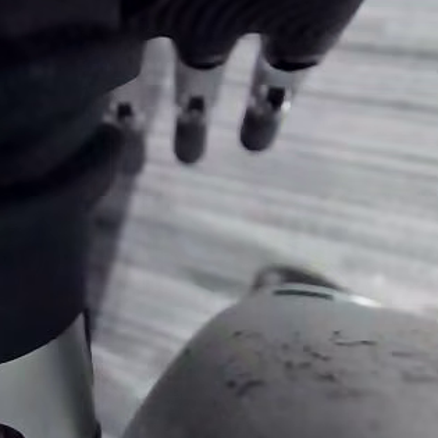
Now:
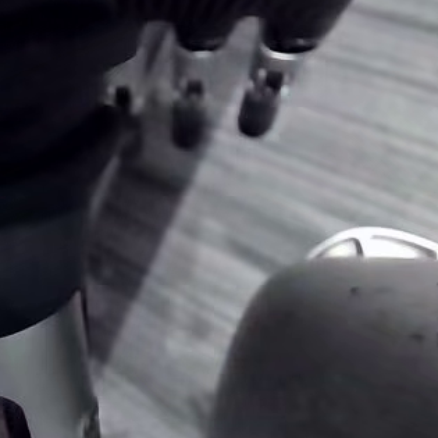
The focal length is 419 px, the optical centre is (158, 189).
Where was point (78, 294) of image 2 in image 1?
on the gripper
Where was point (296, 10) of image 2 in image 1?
on the gripper
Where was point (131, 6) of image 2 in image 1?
on the gripper
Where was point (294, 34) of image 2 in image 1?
on the gripper
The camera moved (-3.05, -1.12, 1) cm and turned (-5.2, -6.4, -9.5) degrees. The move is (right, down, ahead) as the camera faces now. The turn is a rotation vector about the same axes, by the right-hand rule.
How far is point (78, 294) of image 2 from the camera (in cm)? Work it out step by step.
In image 1: it moves with the camera, so can't triangulate
Estimated depth ≈ 8.5 cm
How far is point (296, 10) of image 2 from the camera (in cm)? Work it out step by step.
In image 1: it moves with the camera, so can't triangulate
Estimated depth ≈ 9.6 cm
